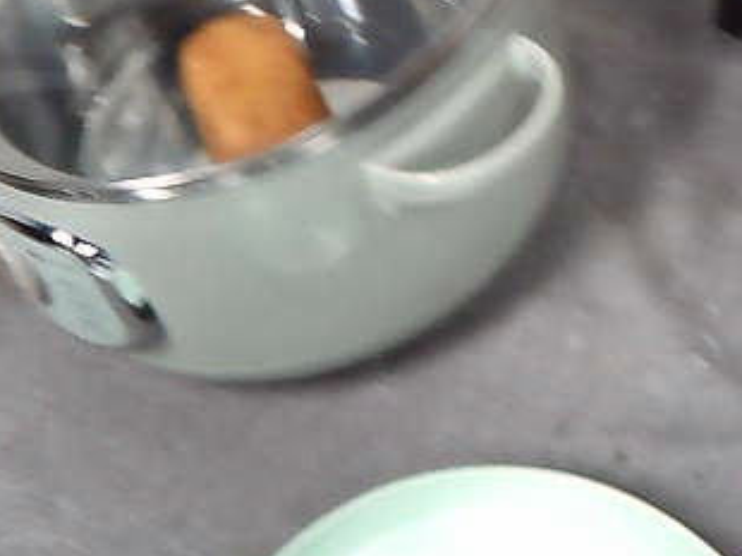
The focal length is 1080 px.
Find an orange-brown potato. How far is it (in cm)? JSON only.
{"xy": [250, 80], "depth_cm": 41.7}
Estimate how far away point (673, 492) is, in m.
0.387
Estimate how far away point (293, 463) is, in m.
0.434
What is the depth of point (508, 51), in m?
0.361
